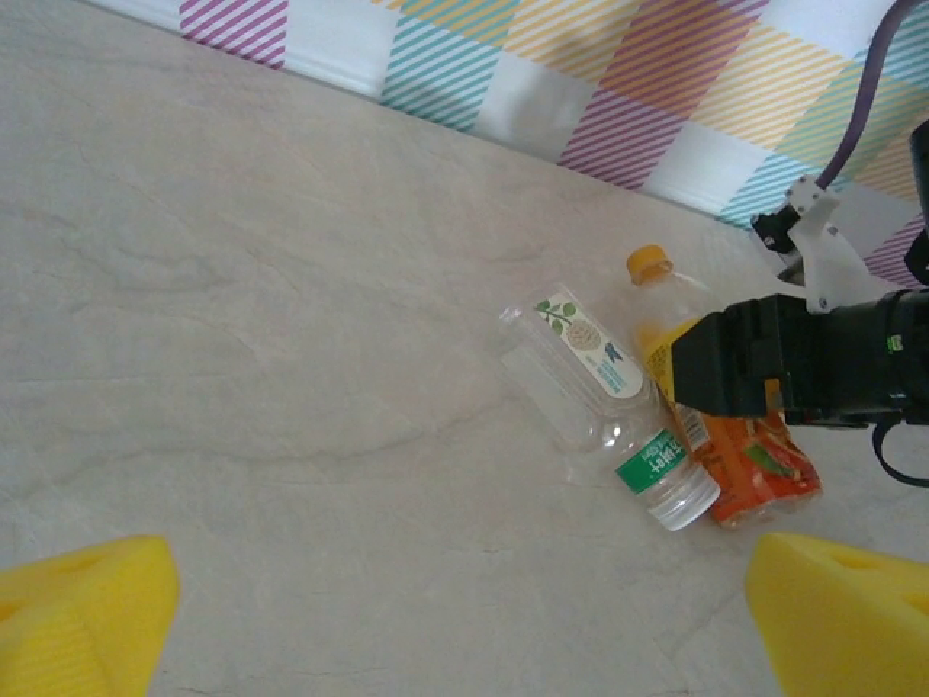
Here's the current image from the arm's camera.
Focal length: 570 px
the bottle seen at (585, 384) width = 7.0 cm
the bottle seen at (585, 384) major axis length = 15.8 cm
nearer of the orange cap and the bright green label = the bright green label
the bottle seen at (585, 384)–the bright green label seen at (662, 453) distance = 5.9 cm
